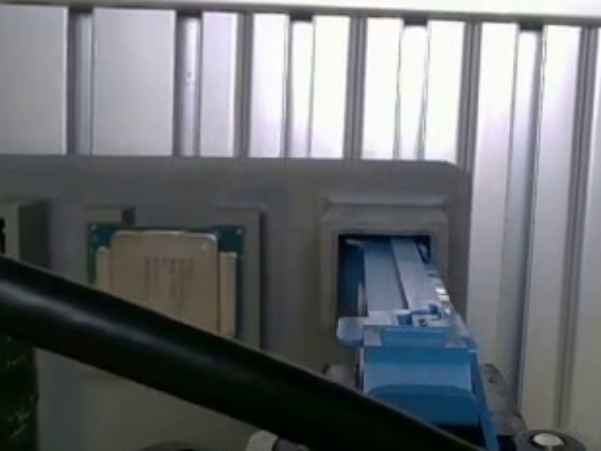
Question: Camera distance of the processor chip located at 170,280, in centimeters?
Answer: 26.2

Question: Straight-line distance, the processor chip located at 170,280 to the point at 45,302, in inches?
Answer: 7.4

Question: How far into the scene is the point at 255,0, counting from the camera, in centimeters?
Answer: 26.8

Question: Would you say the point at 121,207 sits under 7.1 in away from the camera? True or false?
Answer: False

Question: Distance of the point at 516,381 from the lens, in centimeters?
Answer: 27.4

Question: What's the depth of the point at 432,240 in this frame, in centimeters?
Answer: 22.9

